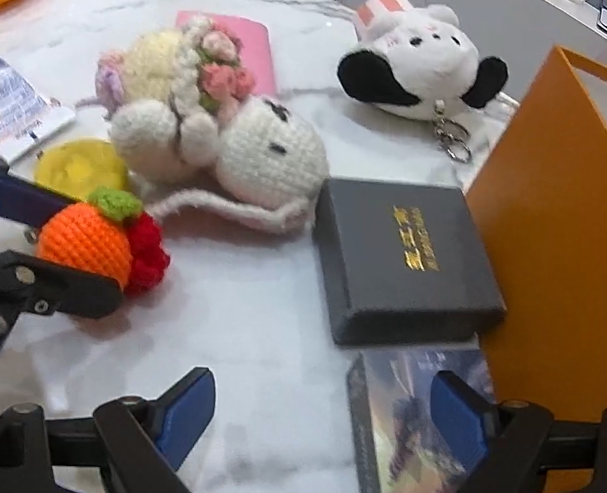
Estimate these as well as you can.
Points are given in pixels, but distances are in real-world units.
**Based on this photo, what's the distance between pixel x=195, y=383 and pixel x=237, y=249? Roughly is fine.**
12 centimeters

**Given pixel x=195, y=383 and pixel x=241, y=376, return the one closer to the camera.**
pixel x=195, y=383

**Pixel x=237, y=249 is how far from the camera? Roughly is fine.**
23 centimeters

